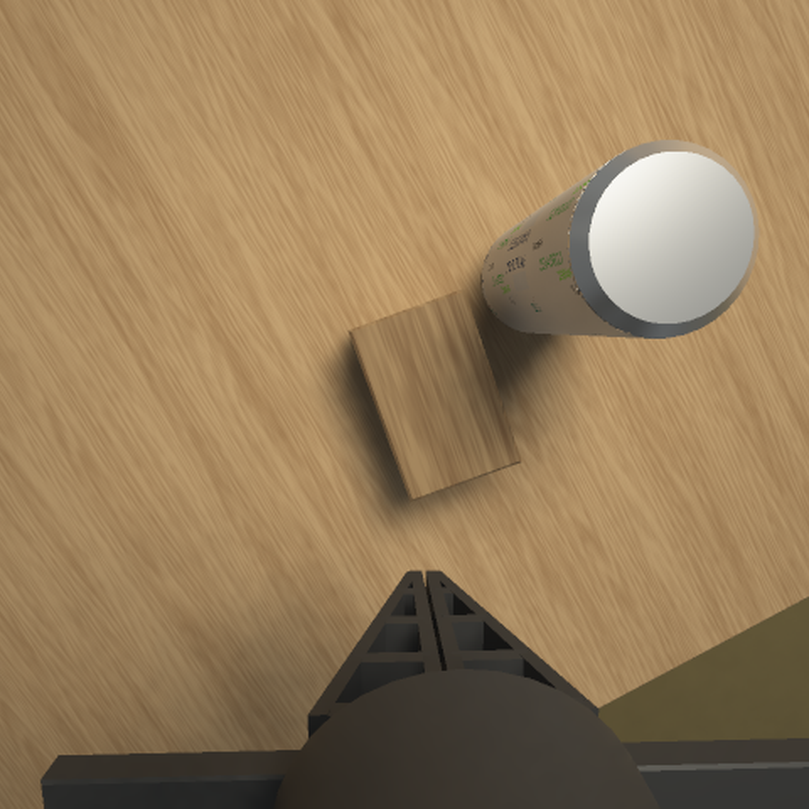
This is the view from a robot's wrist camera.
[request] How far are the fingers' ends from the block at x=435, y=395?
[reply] I estimate 9.8 cm.
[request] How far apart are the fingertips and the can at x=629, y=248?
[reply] Something like 11.0 cm.
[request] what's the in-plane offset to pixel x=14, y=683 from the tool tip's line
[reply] Slide 20.5 cm to the left and 11.4 cm down.
